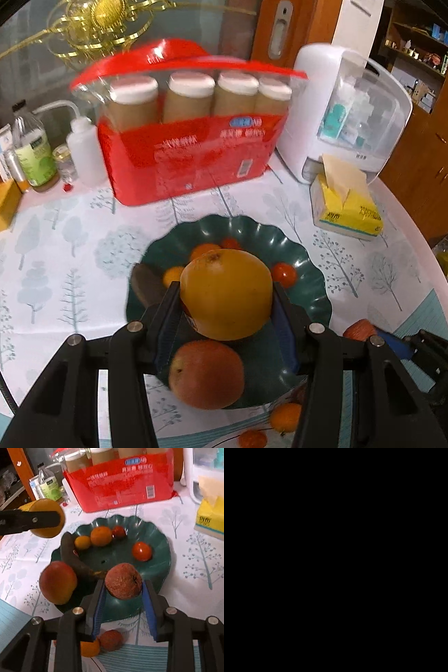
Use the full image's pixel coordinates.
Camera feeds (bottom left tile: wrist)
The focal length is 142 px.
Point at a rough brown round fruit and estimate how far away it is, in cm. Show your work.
Position in the image: (123, 581)
Edges: (115, 565), (131, 598)
Apparent size = sqrt((131 - 115)**2 + (598 - 565)**2) = 37 px
Real size ~ 3.0 cm
Distance from the camera = focal length * real size / apparent size = 142 * 3.0 / 37 = 11.5 cm
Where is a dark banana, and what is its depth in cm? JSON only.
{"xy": [71, 553], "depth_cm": 26.2}
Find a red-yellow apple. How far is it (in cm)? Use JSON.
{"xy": [58, 582], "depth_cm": 18.5}
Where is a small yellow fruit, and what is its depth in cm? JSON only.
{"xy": [83, 541], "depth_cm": 28.9}
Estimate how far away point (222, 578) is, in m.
0.196
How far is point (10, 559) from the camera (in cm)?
36.1
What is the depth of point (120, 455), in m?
0.291
